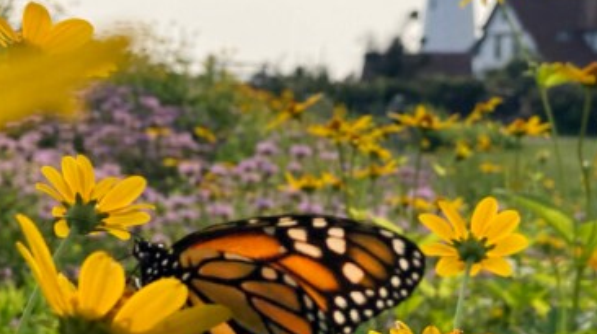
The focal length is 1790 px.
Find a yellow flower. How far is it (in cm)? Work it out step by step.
Position in the image: (113, 305)
Edges: (18, 251), (206, 329)
Size in the image = √((206 - 18)² + (329 - 251)²) = 204 px
Real size ≈ 6.0 cm
Distance from the camera = focal length × real size / size in the image = 1790 × 6.0 / 204 = 52.6 cm
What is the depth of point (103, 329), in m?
0.53
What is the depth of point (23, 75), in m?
0.26
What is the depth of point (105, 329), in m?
0.53
